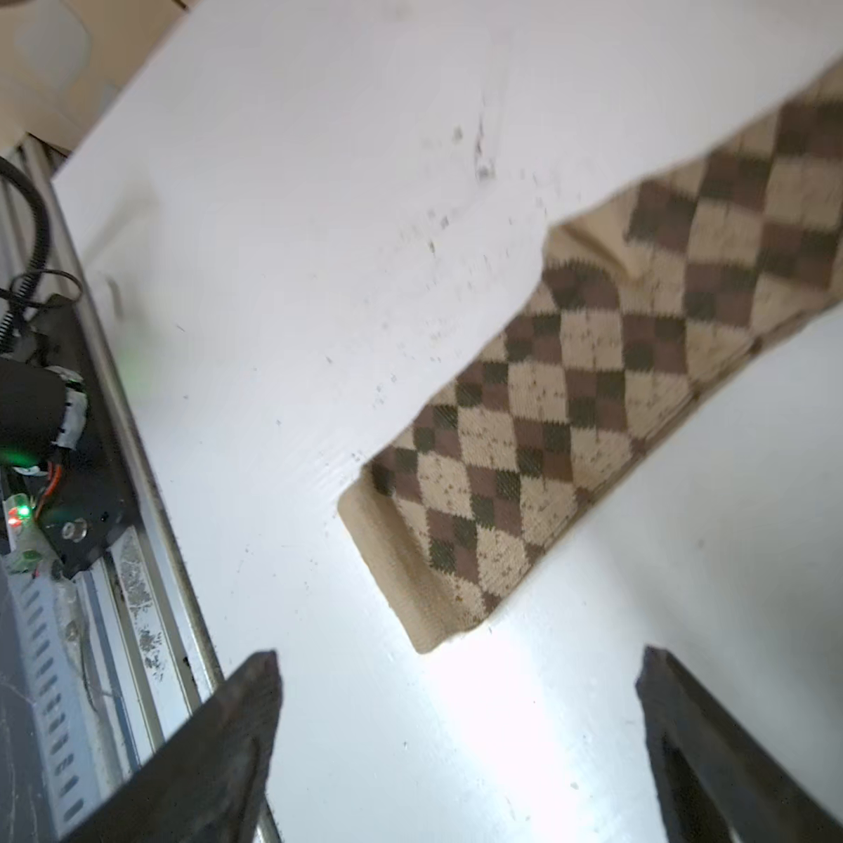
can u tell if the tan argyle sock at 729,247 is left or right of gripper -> right
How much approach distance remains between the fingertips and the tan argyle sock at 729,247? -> 13.8 cm
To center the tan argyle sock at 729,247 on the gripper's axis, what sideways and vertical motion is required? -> right 11.4 cm / up 5.6 cm
